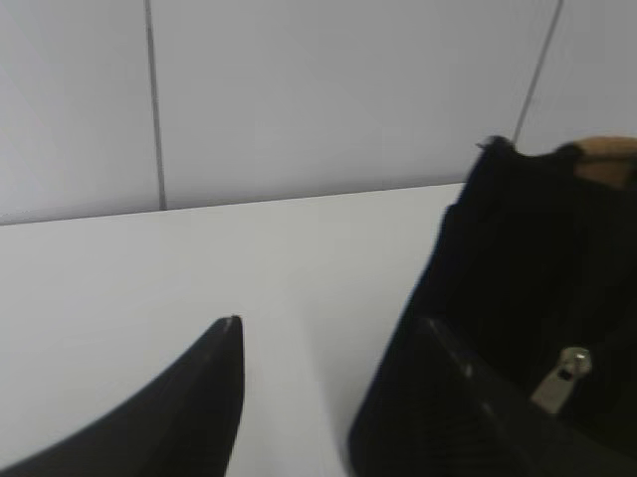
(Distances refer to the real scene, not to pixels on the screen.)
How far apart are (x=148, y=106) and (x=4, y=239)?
149 millimetres

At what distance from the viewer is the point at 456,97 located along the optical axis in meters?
0.49

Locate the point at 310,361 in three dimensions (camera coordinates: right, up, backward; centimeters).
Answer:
(-0.7, -8.2, -29.5)

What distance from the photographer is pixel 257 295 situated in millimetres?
340

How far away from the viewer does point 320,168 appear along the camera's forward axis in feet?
1.61

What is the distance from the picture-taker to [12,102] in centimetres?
38.4

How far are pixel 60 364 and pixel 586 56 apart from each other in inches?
21.49

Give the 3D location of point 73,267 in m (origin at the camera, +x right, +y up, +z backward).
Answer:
(-0.172, -0.030, -0.341)

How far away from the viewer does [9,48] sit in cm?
36.4

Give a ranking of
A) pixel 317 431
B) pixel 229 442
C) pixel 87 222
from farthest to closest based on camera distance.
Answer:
1. pixel 87 222
2. pixel 317 431
3. pixel 229 442

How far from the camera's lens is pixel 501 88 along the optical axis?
0.50 meters

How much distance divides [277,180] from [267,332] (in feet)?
0.67

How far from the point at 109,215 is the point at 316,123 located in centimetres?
20.6

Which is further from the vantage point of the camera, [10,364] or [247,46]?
[247,46]

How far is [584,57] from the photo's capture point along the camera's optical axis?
51.3cm

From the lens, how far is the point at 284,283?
14.02 inches
